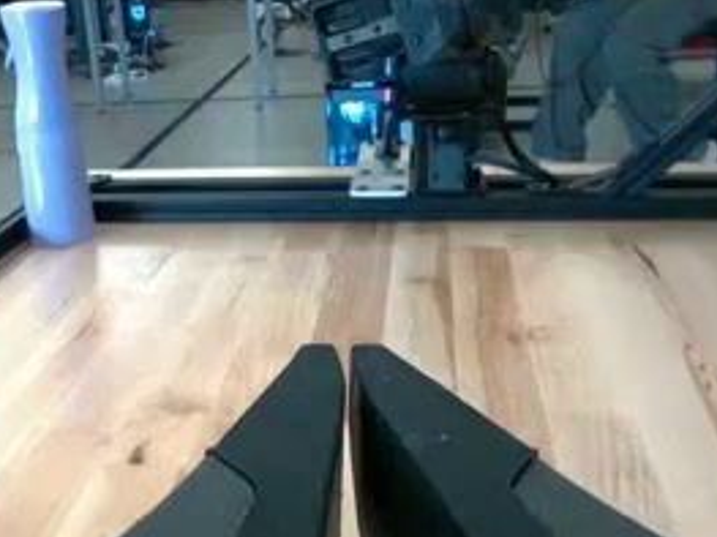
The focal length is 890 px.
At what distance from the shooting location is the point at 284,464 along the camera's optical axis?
0.072 metres

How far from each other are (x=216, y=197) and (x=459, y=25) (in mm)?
321

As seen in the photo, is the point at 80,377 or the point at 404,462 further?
the point at 80,377

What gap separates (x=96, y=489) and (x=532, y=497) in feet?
1.253

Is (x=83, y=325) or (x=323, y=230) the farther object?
(x=323, y=230)

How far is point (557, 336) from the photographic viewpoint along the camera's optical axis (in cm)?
55.7

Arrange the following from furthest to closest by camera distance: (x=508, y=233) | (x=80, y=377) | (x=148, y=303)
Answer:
(x=508, y=233), (x=148, y=303), (x=80, y=377)

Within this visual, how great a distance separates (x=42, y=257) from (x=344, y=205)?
0.260 metres

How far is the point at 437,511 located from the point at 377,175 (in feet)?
2.397

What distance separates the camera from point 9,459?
1.445ft

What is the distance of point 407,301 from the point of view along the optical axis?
611mm

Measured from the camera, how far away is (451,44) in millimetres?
549

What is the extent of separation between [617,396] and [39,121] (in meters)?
0.491

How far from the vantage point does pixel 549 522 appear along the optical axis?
6.6 centimetres

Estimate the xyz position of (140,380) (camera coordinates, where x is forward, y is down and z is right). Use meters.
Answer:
(0.515, 0.066, -0.129)

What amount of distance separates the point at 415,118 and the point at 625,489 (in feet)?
1.328

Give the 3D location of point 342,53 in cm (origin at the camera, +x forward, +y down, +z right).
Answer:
(57.8, -14.2, -1.2)

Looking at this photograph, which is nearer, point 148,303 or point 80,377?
point 80,377

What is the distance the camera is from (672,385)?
49.8 centimetres

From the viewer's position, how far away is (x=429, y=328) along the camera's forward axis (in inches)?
22.39

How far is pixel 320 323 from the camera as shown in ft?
1.909

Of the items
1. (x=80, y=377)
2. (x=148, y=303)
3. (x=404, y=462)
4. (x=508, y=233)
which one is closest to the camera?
(x=404, y=462)

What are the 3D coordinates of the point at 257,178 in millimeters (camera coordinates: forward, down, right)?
(840, -87, -98)
